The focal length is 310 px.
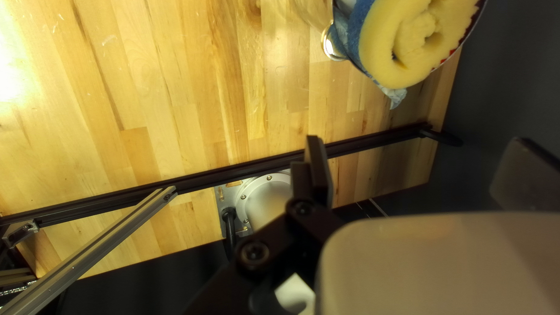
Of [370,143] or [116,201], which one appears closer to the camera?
[116,201]

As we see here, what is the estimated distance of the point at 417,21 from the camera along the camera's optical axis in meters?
0.245

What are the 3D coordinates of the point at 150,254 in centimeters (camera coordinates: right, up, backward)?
(-22.2, -17.3, -54.3)

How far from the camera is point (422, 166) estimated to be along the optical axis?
66.9cm

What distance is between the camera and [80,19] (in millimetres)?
348

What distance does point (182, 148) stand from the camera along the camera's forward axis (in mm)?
467

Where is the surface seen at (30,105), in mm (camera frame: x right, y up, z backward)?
(-298, 61, -374)

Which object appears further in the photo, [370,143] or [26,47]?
[370,143]

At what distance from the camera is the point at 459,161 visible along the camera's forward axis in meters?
0.618

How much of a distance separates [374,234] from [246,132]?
42.6 centimetres

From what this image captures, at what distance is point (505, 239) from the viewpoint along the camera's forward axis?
0.236 feet

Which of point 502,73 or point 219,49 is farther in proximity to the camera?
point 502,73

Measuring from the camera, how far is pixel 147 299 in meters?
0.717

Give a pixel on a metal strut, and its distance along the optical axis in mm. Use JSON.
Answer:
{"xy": [116, 233], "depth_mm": 392}

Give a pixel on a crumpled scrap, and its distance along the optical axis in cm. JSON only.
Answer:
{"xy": [397, 96], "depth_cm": 28.8}

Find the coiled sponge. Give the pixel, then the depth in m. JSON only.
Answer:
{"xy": [408, 43], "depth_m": 0.251}

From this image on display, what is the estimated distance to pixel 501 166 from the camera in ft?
0.455

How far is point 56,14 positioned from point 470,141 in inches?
26.37

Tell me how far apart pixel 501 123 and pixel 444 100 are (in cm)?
10.6

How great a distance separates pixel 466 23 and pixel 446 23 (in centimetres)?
2.2
